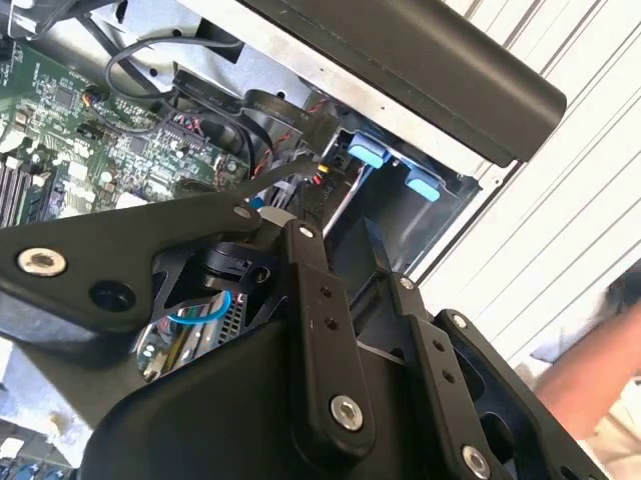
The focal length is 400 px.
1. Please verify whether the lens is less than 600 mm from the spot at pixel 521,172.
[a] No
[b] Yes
b
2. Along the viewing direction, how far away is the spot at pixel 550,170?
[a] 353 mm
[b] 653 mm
a
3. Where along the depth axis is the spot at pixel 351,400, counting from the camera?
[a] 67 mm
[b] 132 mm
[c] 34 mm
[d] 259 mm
a
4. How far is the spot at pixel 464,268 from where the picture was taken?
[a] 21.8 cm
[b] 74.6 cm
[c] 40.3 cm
c
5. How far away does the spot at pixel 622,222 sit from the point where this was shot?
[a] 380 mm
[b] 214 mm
a
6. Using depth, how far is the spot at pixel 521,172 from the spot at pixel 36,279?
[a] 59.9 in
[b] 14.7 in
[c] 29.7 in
b
